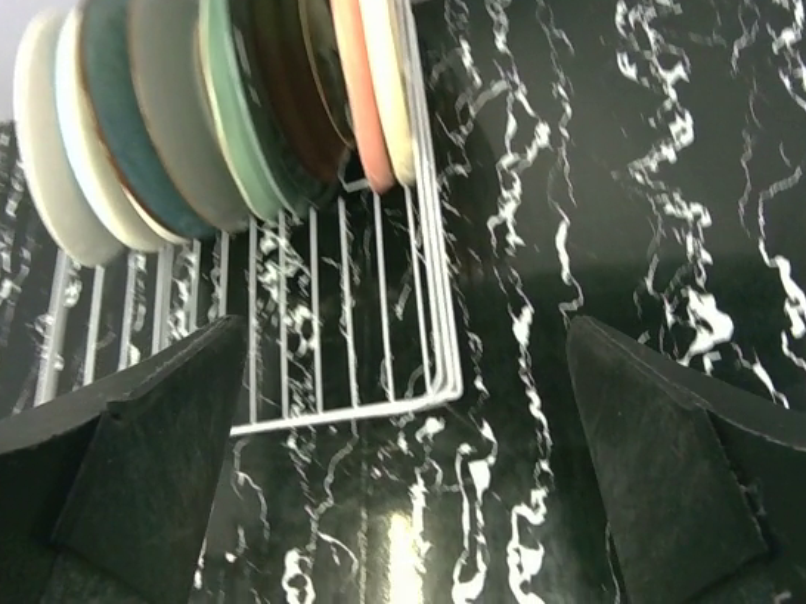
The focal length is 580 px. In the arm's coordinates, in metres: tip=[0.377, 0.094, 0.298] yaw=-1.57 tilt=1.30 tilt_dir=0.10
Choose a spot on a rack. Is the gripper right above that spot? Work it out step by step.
Rack: at (303, 346)
Spot straight below the gripper: (558, 441)
Gap right in the image ≈ -0.202 m
Gap up in the image ≈ 0.086 m
Image right, in the arm's axes = (cos(yaw), sin(yaw)) = (cos(-1.57), sin(-1.57)) = (0.001, -1.000)
Image up, in the arm's axes = (-sin(yaw), cos(yaw)) = (1.000, 0.001)
Move = gap right × image right + gap up × image up = -0.202 × (0.001, -1.000) + 0.086 × (1.000, 0.001) = (0.086, 0.202) m
Goal = tip + move = (0.377, 0.094) + (0.086, 0.202) = (0.463, 0.296) m
Length of the move = √(0.086² + 0.202²) = 0.220 m
Lined up (within 0.02 m)? 0.220 ≥ 0.02, so no
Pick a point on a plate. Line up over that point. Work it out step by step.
Plate: at (67, 213)
Spot straight below the gripper: (558, 441)
Gap right in the image ≈ -0.302 m
Gap up in the image ≈ 0.151 m
Image right, in the arm's axes = (cos(yaw), sin(yaw)) = (cos(-1.57), sin(-1.57)) = (0.001, -1.000)
Image up, in the arm's axes = (-sin(yaw), cos(yaw)) = (1.000, 0.001)
Move = gap right × image right + gap up × image up = -0.302 × (0.001, -1.000) + 0.151 × (1.000, 0.001) = (0.151, 0.302) m
Goal = tip + move = (0.377, 0.094) + (0.151, 0.302) = (0.528, 0.396) m
Length of the move = √(0.151² + 0.302²) = 0.338 m
Lined up to begin with (within 0.02 m)? 0.338 ≥ 0.02, so no
